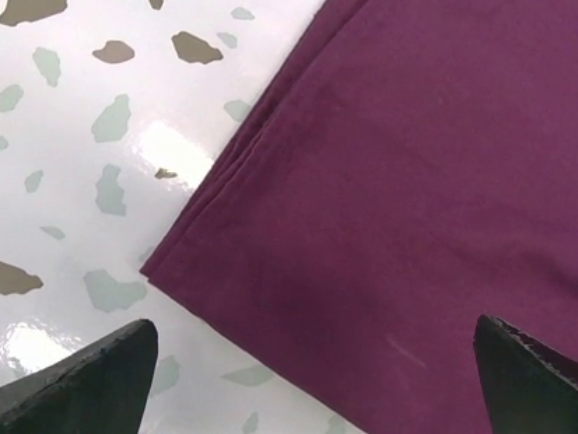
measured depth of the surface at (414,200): 215 mm
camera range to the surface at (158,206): 208 mm
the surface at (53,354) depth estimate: 201 mm
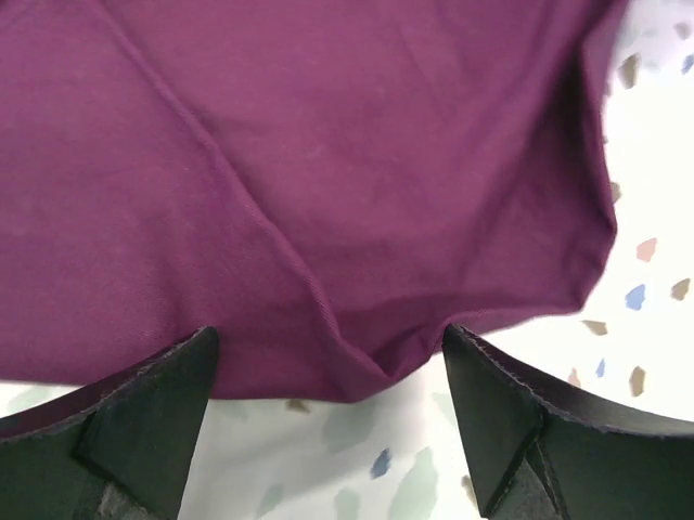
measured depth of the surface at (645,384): 209 mm
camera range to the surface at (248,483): 153 mm
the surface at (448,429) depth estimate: 177 mm
